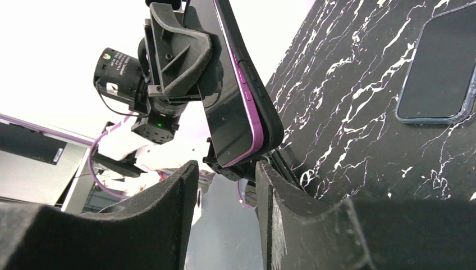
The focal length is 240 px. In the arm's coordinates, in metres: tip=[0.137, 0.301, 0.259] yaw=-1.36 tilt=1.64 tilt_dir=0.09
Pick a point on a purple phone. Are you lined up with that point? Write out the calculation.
Purple phone: at (233, 121)
Where the gripper would land if it went straight down: (443, 249)
Error right in the picture: about 0.009 m (as if seen from straight overhead; perspective puts the point's pixel left of the landing spot)
Error up in the picture: about 0.034 m
Picture right, in the arm's axes = (cos(yaw), sin(yaw)) = (cos(-1.36), sin(-1.36)) = (0.209, -0.978)
Picture up, in the arm's axes = (-sin(yaw), cos(yaw)) = (0.978, 0.209)
Move = error right * picture right + error up * picture up = 0.009 * (0.209, -0.978) + 0.034 * (0.978, 0.209) = (0.035, -0.002) m
Goal = tip + move = (0.137, 0.301) + (0.035, -0.002) = (0.172, 0.299) m
Distance to move = sqrt(0.035^2 + (-0.002)^2) = 0.035 m
Lined up (within 0.02 m)? 0.035 >= 0.02, so no
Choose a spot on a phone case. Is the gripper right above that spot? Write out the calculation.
Phone case: at (455, 119)
Where the gripper would land if it went straight down: (443, 249)
Error right in the picture: about 0.086 m
Error up in the picture: about 0.101 m
Picture right, in the arm's axes = (cos(yaw), sin(yaw)) = (cos(-1.36), sin(-1.36)) = (0.209, -0.978)
Picture up, in the arm's axes = (-sin(yaw), cos(yaw)) = (0.978, 0.209)
Move = error right * picture right + error up * picture up = 0.086 * (0.209, -0.978) + 0.101 * (0.978, 0.209) = (0.117, -0.063) m
Goal = tip + move = (0.137, 0.301) + (0.117, -0.063) = (0.254, 0.238) m
Distance to move = sqrt(0.117^2 + (-0.063)^2) = 0.133 m
Lined up (within 0.02 m)? 0.133 >= 0.02, so no
